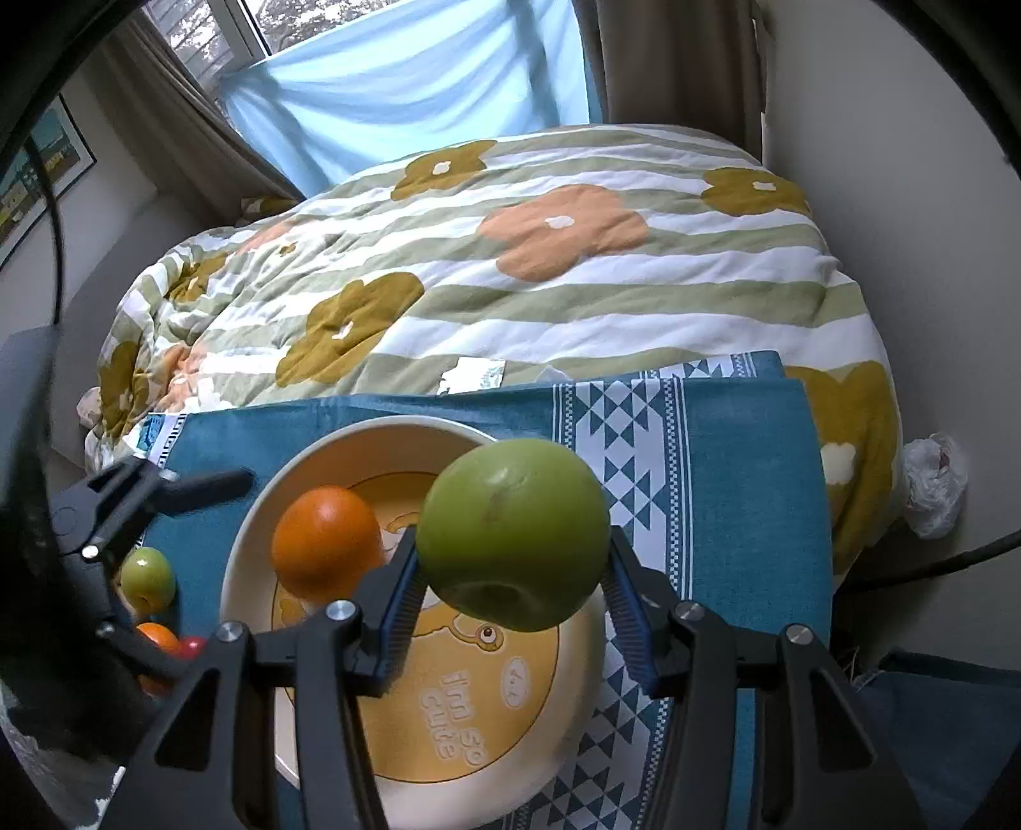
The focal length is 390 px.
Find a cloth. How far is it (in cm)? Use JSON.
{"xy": [707, 468], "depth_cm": 17.0}
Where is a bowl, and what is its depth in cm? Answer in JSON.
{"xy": [487, 710], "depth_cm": 14.0}
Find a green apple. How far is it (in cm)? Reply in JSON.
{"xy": [512, 540], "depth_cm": 8.5}
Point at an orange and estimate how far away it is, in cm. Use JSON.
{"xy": [327, 540], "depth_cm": 14.7}
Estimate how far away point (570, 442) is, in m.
0.202
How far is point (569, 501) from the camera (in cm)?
9.0
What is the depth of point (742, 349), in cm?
39.4
